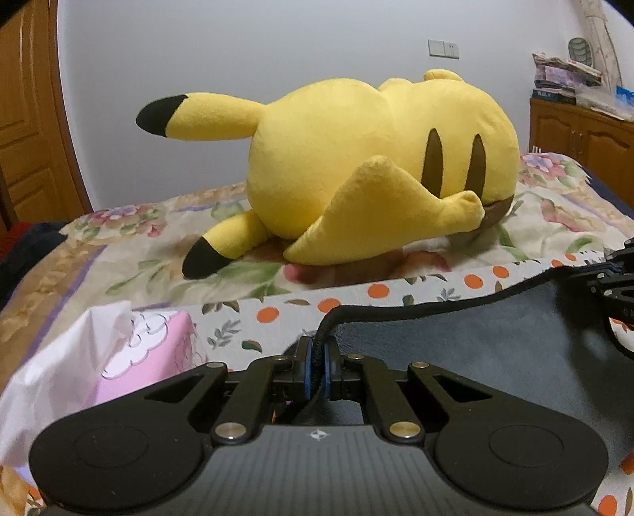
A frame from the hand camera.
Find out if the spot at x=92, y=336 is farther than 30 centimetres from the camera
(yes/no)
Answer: No
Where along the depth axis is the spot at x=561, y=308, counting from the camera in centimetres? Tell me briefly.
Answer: 20.4 centimetres.
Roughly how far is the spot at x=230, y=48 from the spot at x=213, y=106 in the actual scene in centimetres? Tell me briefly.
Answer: Straight line: 113.6 centimetres.
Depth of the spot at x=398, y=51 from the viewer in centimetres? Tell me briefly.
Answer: It's 107.8 centimetres away.
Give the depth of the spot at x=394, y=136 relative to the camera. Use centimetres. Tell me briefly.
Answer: It's about 31.0 centimetres away.
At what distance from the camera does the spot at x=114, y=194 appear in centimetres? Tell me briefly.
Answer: The depth is 131.3 centimetres.
